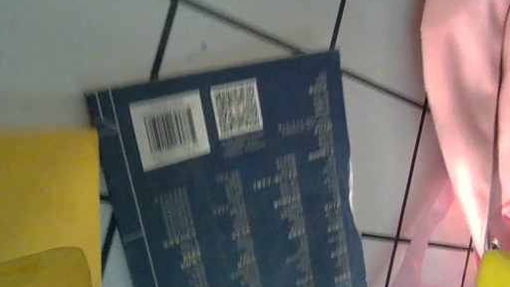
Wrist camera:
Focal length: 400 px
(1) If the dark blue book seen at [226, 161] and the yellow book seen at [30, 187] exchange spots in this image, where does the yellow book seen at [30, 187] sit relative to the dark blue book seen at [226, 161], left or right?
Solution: Right.
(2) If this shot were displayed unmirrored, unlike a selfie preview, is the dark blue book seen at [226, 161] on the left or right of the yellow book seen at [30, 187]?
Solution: Right.
